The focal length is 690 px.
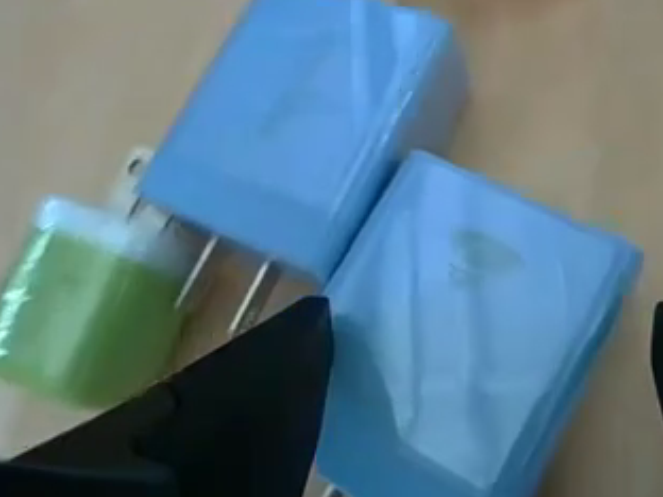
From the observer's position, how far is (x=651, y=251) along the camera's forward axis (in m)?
0.130

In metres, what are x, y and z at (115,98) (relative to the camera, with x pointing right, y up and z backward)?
(-0.055, 0.039, -0.186)

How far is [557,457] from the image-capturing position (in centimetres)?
12.4

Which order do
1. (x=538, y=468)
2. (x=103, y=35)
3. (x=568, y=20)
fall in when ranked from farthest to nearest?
(x=103, y=35) > (x=568, y=20) > (x=538, y=468)

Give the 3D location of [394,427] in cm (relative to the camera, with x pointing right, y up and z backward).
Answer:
(1.0, -2.8, -10.7)

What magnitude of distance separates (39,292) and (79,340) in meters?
0.013

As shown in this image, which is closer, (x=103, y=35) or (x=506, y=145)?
(x=506, y=145)

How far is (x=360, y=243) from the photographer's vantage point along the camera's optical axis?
0.394ft

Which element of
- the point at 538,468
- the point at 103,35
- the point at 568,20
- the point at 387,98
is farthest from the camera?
the point at 103,35

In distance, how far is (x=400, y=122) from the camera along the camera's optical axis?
126mm

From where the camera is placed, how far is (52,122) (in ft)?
0.624

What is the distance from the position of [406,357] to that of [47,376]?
0.065 metres

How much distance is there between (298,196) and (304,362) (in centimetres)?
4.3

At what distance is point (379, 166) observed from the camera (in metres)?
0.125

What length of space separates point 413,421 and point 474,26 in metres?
0.098

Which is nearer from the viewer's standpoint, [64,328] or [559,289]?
[559,289]

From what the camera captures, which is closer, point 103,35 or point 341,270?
point 341,270

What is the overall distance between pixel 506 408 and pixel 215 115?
0.257 ft

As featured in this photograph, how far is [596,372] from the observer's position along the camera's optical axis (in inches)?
4.99

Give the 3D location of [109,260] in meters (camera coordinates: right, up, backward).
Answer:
(-0.039, -0.002, -0.129)

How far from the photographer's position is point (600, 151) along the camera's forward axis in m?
0.139

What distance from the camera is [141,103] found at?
18.3 centimetres
